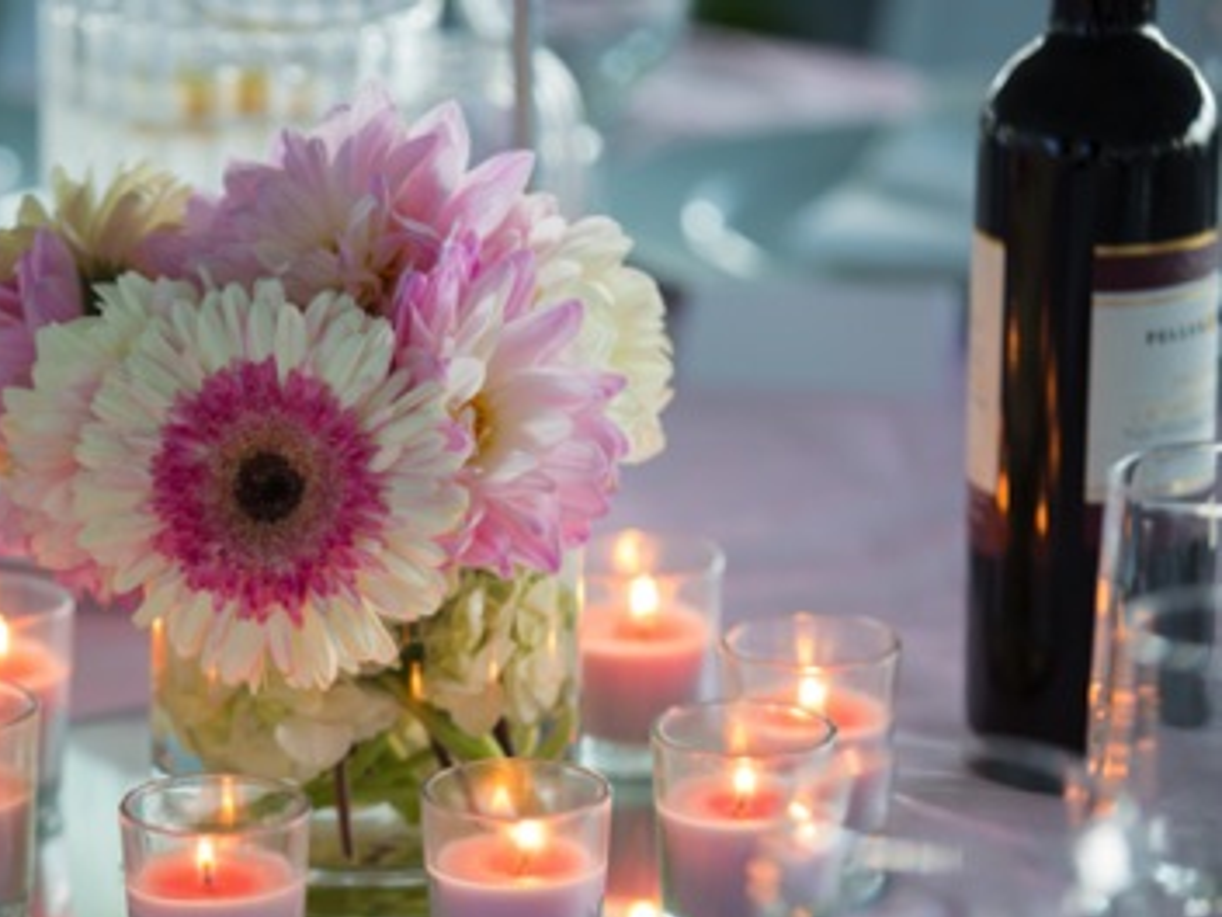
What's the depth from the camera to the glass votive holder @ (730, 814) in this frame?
~1346 millimetres.
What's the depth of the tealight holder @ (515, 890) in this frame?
~1300 millimetres.
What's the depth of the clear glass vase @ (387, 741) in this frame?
~1397 millimetres.
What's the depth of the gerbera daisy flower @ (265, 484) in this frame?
~1306 millimetres.
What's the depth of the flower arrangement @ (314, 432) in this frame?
~1299 millimetres.
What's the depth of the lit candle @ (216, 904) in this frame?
~1292 millimetres.
